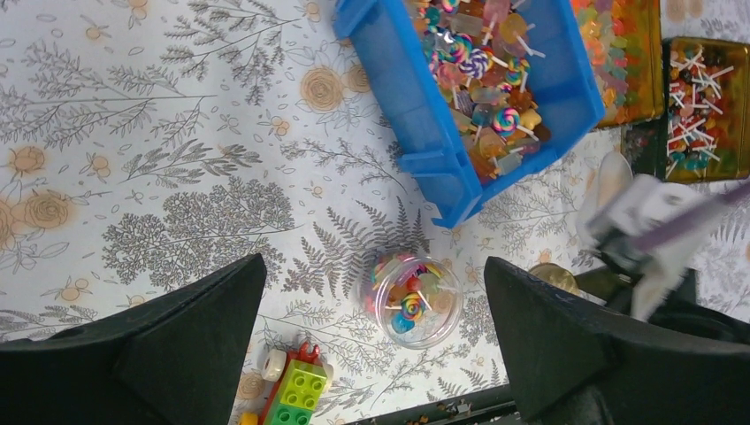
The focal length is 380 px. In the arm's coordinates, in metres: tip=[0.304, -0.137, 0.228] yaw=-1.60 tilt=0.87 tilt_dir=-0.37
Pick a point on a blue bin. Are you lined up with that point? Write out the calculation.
Blue bin: at (416, 133)
Where the gripper would land if lowered vertically: (288, 220)
Error right in the picture: about 0.103 m
Error up in the picture: about 0.078 m
Picture right, in the arm's axes = (cos(yaw), sin(yaw)) = (cos(-1.60), sin(-1.60)) = (-0.029, -1.000)
Picture up, in the arm's axes = (-sin(yaw), cos(yaw)) = (1.000, -0.029)
Move = error right * picture right + error up * picture up = 0.103 * (-0.029, -1.000) + 0.078 * (1.000, -0.029) = (0.075, -0.105) m
Goal = tip + move = (0.304, -0.137) + (0.075, -0.105) = (0.379, -0.242) m
Length of the move = sqrt(0.075^2 + (-0.105)^2) = 0.129 m
Lined up (within 0.02 m)? 0.129 >= 0.02, so no
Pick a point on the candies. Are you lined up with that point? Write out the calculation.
Candies: at (482, 84)
Where the gripper would land if lowered vertically: (288, 220)
Error right in the picture: about 0.176 m
Error up in the picture: about 0.129 m
Picture right, in the arm's axes = (cos(yaw), sin(yaw)) = (cos(-1.60), sin(-1.60)) = (-0.029, -1.000)
Picture up, in the arm's axes = (-sin(yaw), cos(yaw)) = (1.000, -0.029)
Move = error right * picture right + error up * picture up = 0.176 * (-0.029, -1.000) + 0.129 * (1.000, -0.029) = (0.124, -0.180) m
Goal = tip + move = (0.304, -0.137) + (0.124, -0.180) = (0.428, -0.317) m
Length of the move = sqrt(0.124^2 + (-0.180)^2) = 0.219 m
Lined up (within 0.02 m)? 0.219 >= 0.02, so no
